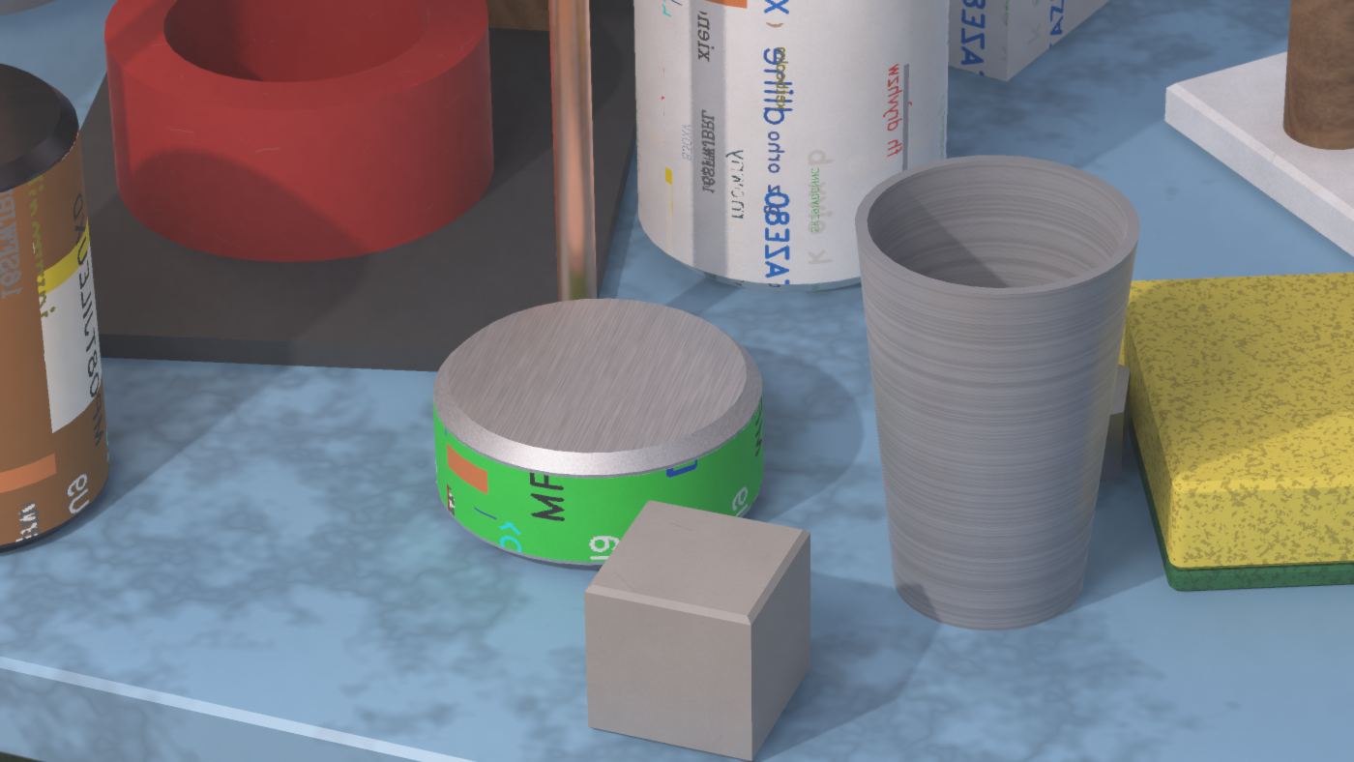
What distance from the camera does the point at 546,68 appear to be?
139.8 centimetres

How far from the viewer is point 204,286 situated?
1.29 metres

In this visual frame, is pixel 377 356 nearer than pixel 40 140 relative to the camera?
No

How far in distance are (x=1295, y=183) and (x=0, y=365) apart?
1.268ft

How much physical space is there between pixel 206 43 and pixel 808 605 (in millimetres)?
322

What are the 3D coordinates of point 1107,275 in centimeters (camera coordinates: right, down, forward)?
(10.2, -2.5, 109.9)

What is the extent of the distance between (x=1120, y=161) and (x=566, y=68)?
0.732 ft

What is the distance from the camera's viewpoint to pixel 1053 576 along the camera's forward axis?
1147 mm

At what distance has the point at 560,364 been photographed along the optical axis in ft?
3.92

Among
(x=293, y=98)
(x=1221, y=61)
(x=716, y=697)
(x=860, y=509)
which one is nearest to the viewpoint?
(x=716, y=697)

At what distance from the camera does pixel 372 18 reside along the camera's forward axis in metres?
1.36

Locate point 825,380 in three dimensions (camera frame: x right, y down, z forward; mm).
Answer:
(40, 0, 1255)

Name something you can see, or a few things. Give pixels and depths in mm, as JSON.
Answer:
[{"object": "cup", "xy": [993, 376], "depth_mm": 1104}, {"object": "cube", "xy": [698, 630], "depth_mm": 1089}]

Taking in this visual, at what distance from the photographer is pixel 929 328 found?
1.10 meters

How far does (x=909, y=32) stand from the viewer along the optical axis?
49.68 inches

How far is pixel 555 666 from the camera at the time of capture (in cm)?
114.1

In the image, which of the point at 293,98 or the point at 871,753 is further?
the point at 293,98

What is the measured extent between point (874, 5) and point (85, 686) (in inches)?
11.33
